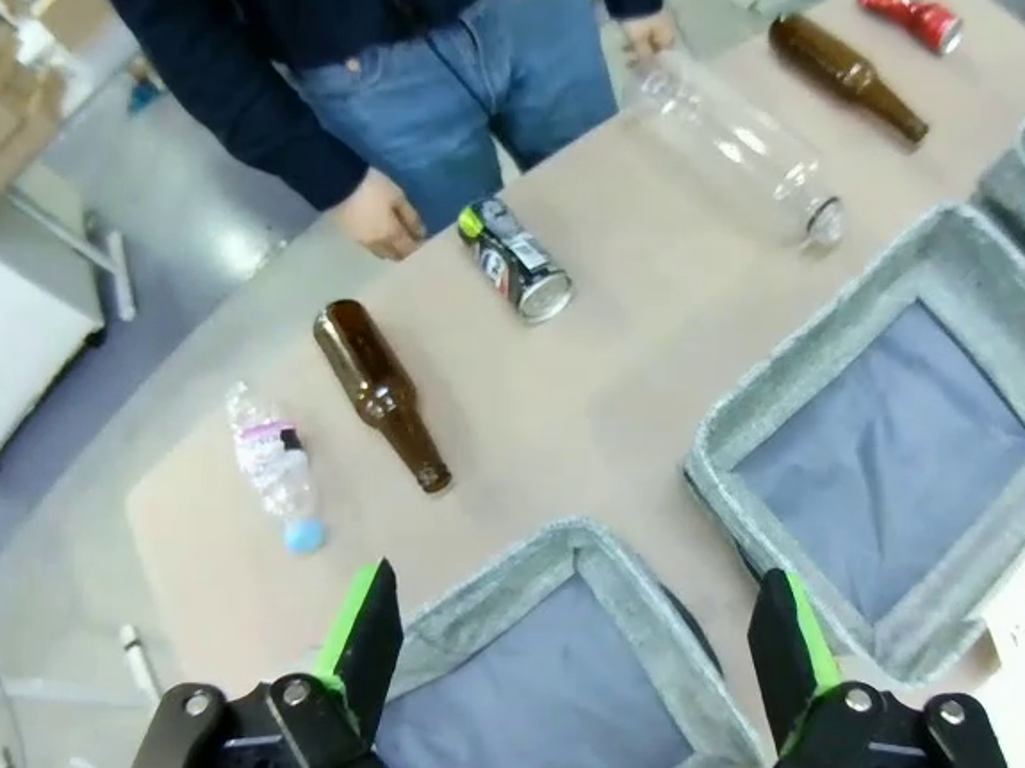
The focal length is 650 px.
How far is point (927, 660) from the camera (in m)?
0.342
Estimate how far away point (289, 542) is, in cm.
50.8
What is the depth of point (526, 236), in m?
0.532
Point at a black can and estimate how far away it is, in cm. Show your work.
Position in the image: (516, 262)
Edge pixels: (470, 206), (557, 313)
Apparent size = sqrt((557 - 470)**2 + (313 - 206)**2) = 138 px
Real size ~ 12.0 cm
Distance = focal length * real size / apparent size = 650 * 12.0 / 138 = 56.5 cm
